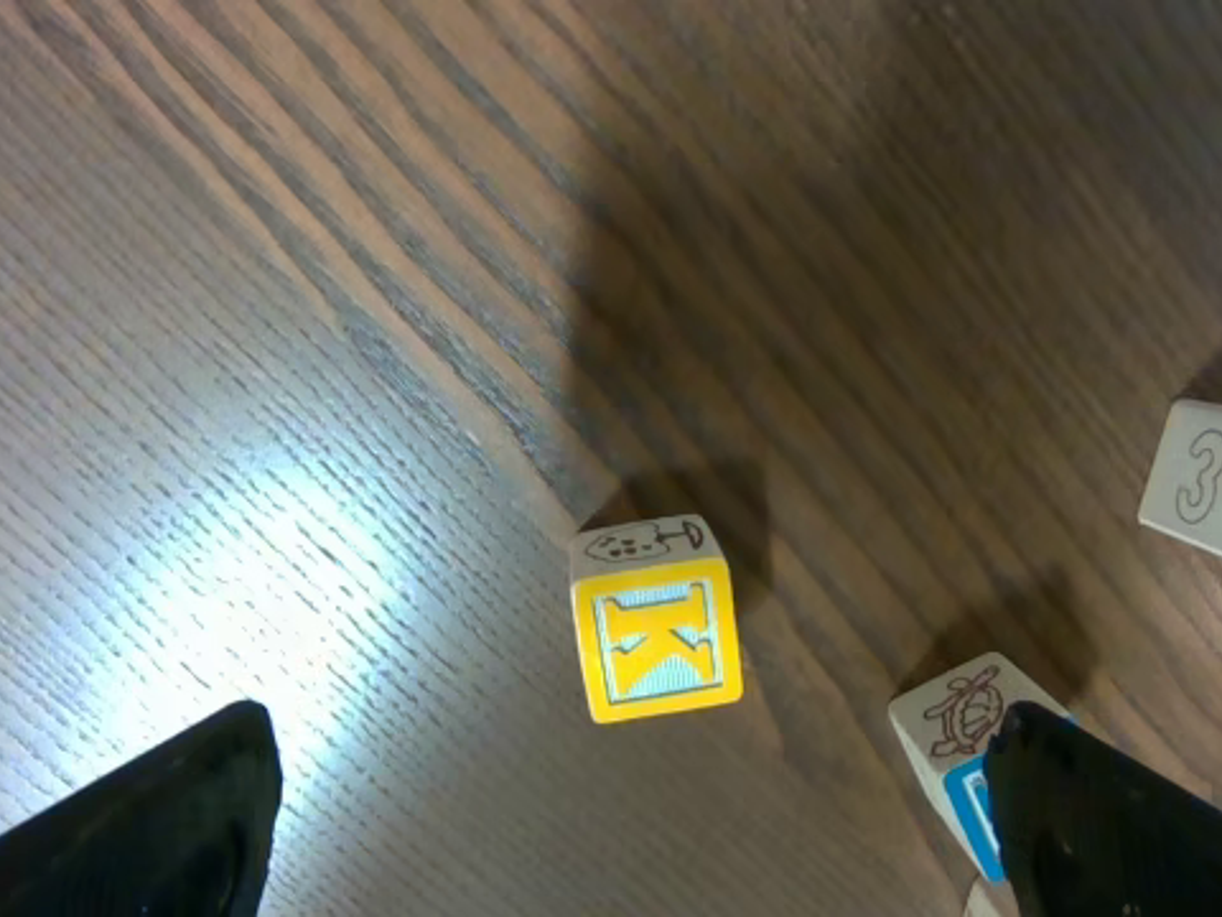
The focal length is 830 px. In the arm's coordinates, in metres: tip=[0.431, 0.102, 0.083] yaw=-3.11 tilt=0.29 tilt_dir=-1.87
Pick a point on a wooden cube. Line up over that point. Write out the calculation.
Wooden cube: at (653, 594)
Where the gripper would land: (591, 584)
Gap right in the image ≈ 0.012 m
Gap up in the image ≈ -0.002 m
Image right, in the arm's axes = (cos(yaw), sin(yaw)) = (cos(-3.11), sin(-3.11)) = (-1.000, -0.032)
Image up, in the arm's axes = (-sin(yaw), cos(yaw)) = (0.032, -1.000)
Move = gap right × image right + gap up × image up = 0.012 × (-1.000, -0.032) + (-0.002) × (0.032, -1.000) = (-0.012, 0.002) m
Goal = tip + move = (0.431, 0.102) + (-0.012, 0.002) = (0.419, 0.104) m
Distance to move = √((-0.012)² + 0.002²) = 0.012 m
Already lined up (within 0.02 m)? 0.012 < 0.02, so yes
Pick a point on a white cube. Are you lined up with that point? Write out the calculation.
White cube: at (945, 714)
Where the gripper would land: (591, 584)
Gap right in the image ≈ 0.080 m
Gap up in the image ≈ -0.038 m
Image right, in the arm's axes = (cos(yaw), sin(yaw)) = (cos(-3.11), sin(-3.11)) = (-1.000, -0.032)
Image up, in the arm's axes = (-sin(yaw), cos(yaw)) = (0.032, -1.000)
Move = gap right × image right + gap up × image up = 0.080 × (-1.000, -0.032) + (-0.038) × (0.032, -1.000) = (-0.081, 0.035) m
Goal = tip + move = (0.431, 0.102) + (-0.081, 0.035) = (0.350, 0.137) m
Distance to move = √((-0.081)² + 0.035²) = 0.088 m
Lined up (within 0.02 m)? 0.088 ≥ 0.02, so no
